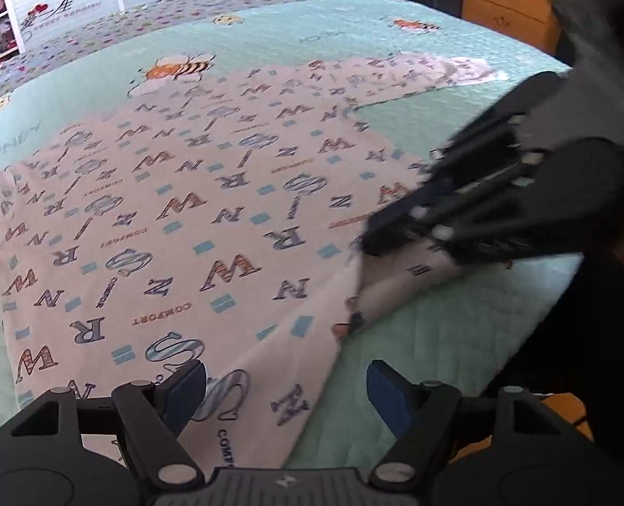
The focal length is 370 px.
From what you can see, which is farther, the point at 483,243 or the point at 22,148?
the point at 22,148

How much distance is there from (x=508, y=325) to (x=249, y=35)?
2.255 feet

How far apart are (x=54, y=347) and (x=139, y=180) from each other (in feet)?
0.547

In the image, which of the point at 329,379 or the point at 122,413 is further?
the point at 329,379

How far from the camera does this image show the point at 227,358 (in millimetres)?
184

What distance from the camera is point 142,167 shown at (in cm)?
30.7

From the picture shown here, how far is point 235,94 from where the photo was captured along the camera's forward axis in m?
0.411

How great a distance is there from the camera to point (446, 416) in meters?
0.079

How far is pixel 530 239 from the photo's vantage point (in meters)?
0.107

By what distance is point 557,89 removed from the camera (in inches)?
5.64

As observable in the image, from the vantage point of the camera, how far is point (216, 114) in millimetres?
373

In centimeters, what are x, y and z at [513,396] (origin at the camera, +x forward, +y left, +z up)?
(8.2, -5.4, -3.7)

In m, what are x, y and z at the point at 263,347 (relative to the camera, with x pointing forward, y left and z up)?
(0.188, 0.025, -0.050)

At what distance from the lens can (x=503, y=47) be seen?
66.6 cm

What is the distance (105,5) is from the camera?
64.59 inches

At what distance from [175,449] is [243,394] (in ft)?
0.360

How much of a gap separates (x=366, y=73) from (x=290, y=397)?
0.443 meters

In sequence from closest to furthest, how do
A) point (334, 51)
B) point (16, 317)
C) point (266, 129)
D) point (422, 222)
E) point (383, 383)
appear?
point (383, 383) < point (422, 222) < point (16, 317) < point (266, 129) < point (334, 51)

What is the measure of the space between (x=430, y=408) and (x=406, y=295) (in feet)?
0.434

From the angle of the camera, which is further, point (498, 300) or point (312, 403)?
point (498, 300)

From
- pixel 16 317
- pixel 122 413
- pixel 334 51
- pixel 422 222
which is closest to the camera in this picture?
pixel 122 413

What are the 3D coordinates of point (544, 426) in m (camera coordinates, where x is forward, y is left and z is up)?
(0.069, -0.058, -0.040)

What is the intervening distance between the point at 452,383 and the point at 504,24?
164.4cm
